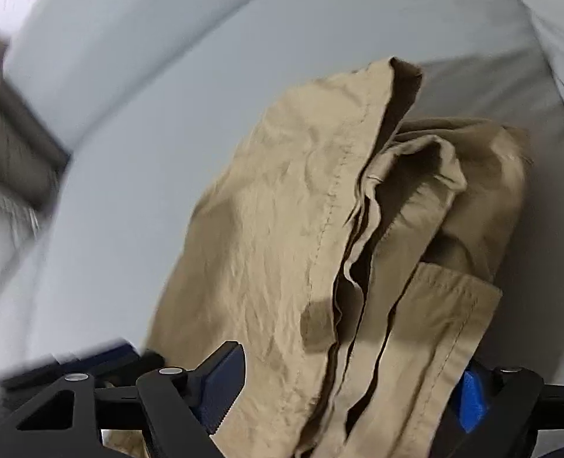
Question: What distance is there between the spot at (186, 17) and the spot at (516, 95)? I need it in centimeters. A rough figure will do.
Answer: It comes to 54 cm.

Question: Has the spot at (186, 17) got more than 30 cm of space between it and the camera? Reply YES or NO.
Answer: YES

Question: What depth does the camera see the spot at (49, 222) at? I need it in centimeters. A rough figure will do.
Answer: 69 cm.

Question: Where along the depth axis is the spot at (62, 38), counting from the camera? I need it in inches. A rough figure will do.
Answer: Close to 26 in.

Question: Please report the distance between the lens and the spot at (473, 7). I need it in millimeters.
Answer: Looks like 237 mm.

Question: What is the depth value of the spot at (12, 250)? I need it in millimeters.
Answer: The camera is 797 mm from the spot at (12, 250).

